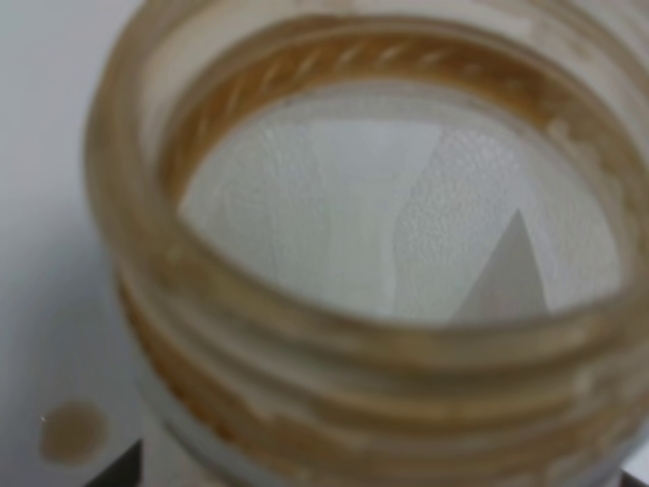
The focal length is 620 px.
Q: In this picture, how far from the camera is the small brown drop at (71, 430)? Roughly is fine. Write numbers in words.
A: seventeen centimetres
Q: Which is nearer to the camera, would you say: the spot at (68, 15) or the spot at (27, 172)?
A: the spot at (27, 172)
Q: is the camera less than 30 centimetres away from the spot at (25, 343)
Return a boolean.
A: true
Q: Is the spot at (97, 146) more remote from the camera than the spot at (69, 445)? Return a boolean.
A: true
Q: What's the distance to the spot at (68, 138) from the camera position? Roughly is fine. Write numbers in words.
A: twenty-two centimetres
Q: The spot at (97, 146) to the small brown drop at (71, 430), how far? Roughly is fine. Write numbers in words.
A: ten centimetres
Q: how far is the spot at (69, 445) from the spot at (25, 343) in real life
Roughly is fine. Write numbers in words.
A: three centimetres
